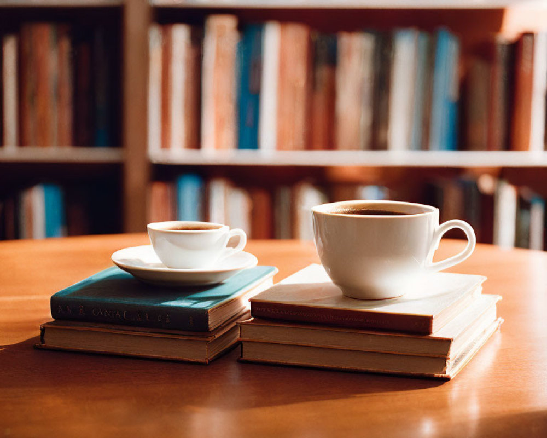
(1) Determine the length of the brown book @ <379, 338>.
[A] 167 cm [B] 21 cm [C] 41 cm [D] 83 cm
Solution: B
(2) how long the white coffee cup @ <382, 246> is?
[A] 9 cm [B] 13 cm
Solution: B
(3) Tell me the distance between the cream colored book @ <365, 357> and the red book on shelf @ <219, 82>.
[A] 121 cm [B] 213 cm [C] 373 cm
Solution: A
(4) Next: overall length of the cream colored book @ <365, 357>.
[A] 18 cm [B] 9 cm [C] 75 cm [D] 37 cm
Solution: A
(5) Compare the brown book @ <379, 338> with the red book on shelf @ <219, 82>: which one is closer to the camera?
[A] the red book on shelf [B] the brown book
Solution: B
